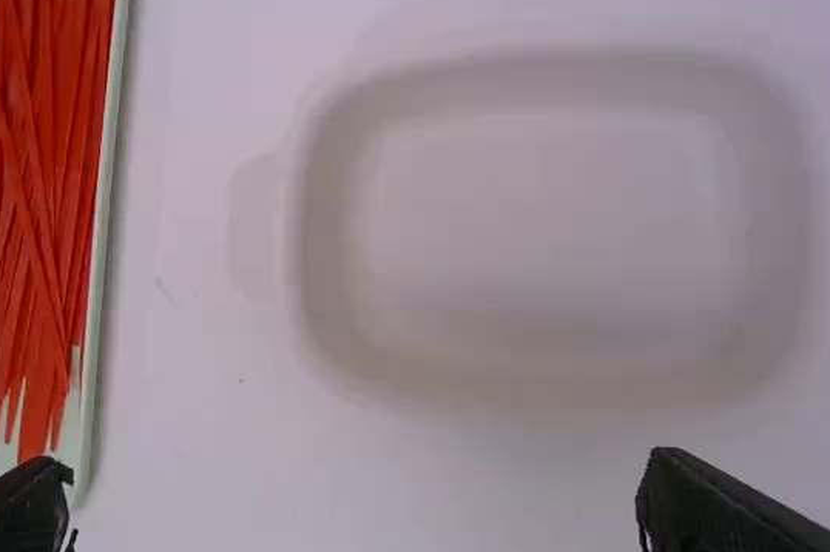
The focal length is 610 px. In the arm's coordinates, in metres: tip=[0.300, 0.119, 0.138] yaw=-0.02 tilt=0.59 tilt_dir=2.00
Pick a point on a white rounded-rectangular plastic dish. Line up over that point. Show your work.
White rounded-rectangular plastic dish: at (327, 245)
Where the gripper would land: (469, 374)
Offset right in the image ≈ -0.059 m
Offset up in the image ≈ 0.056 m
Image right, in the arm's axes = (cos(yaw), sin(yaw)) = (cos(-0.02), sin(-0.02)) = (1.000, -0.020)
Image up, in the arm's axes = (-sin(yaw), cos(yaw)) = (0.020, 1.000)
Move = offset right × image right + offset up × image up = -0.059 × (1.000, -0.020) + 0.056 × (0.020, 1.000) = (-0.058, 0.057) m
New position = tip + move = (0.300, 0.119) + (-0.058, 0.057) = (0.242, 0.176) m
Length of the move = √((-0.058)² + 0.057²) = 0.081 m
Lined up before the move (within 0.02 m)? 0.081 ≥ 0.02, so no
